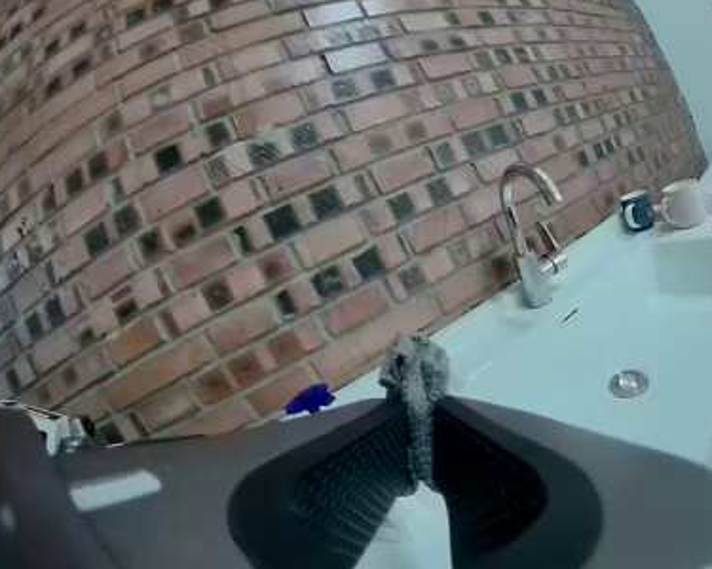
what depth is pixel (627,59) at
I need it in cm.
Approx. 52.3 centimetres
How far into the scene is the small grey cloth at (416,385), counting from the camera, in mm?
Approx. 106 millimetres
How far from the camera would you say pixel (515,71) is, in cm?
Approx. 48.5 centimetres
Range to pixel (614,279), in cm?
Approx. 40.2 centimetres
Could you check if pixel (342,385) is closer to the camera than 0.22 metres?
No
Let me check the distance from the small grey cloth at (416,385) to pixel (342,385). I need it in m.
Approx. 0.413 metres
